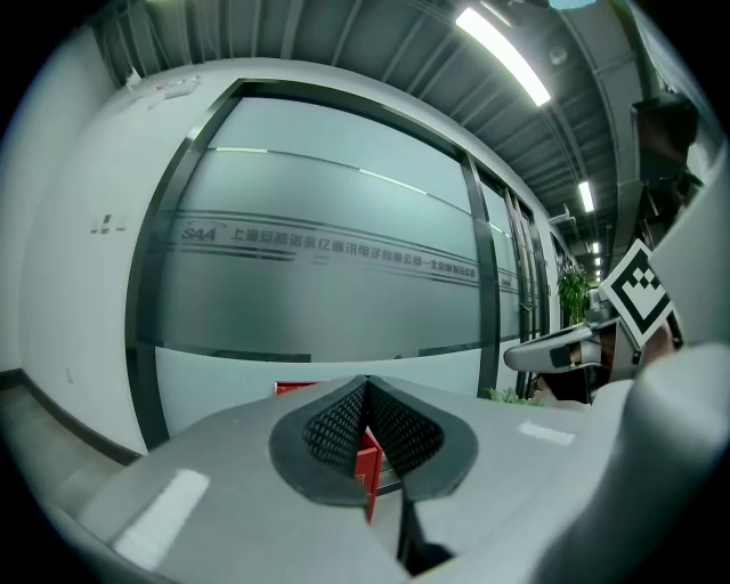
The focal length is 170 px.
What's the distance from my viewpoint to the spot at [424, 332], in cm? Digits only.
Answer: 91.8
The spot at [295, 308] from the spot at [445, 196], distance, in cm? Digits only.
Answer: 128.3
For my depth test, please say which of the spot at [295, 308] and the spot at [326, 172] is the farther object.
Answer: spot at [326, 172]
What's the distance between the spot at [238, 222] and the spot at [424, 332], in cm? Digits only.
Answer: 108.9
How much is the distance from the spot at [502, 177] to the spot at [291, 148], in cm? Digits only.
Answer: 224.7
